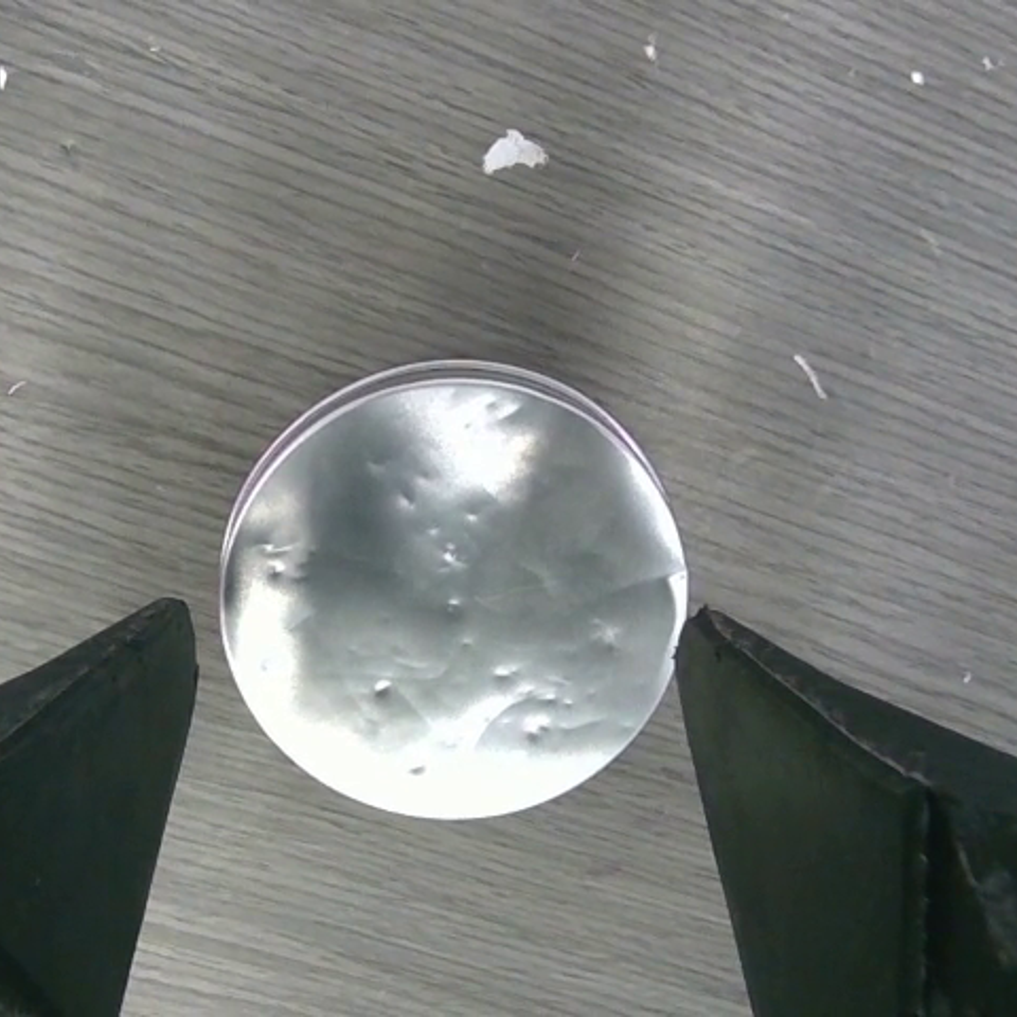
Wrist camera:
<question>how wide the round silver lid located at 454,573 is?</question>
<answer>7.8 centimeters</answer>
